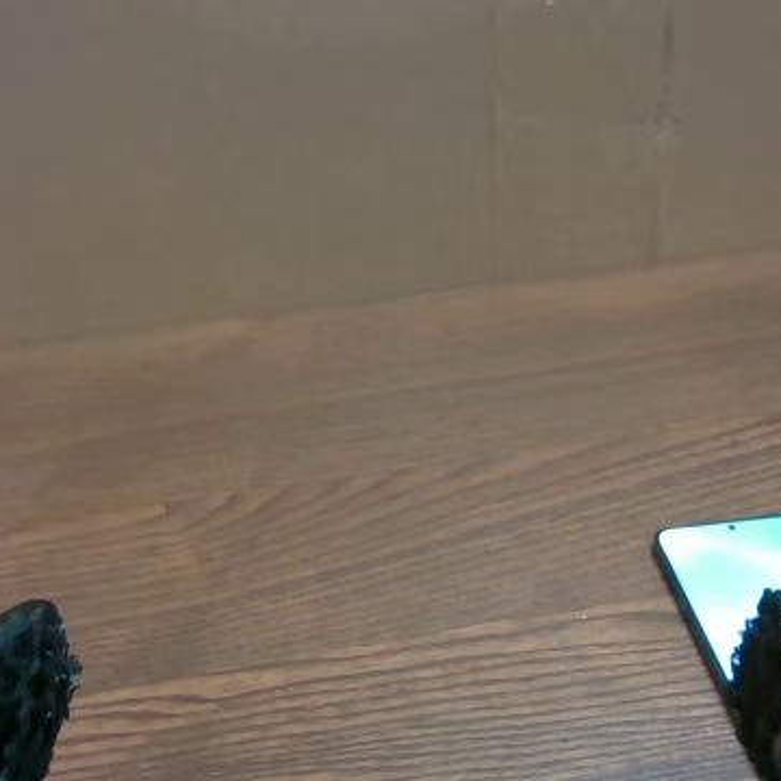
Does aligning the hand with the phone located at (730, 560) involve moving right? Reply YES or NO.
YES.

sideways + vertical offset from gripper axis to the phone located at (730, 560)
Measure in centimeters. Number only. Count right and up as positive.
14.1, -13.4

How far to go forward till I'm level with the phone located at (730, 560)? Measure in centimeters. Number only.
17.9

